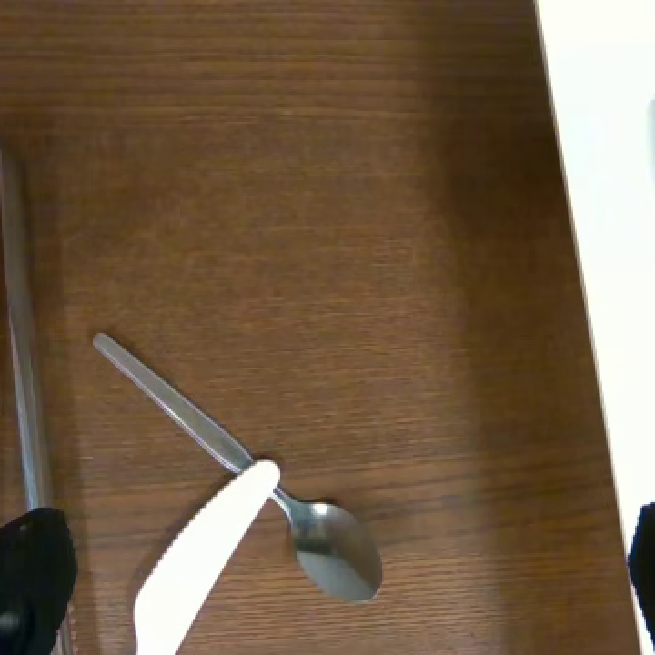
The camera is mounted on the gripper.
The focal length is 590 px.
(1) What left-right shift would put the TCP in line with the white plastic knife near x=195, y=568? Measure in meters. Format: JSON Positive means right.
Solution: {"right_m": -0.060}
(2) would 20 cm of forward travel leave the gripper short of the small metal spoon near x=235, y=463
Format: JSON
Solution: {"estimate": false}
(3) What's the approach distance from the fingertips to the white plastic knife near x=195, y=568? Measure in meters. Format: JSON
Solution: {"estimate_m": 0.086}
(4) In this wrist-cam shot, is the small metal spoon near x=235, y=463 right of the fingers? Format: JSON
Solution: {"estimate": false}
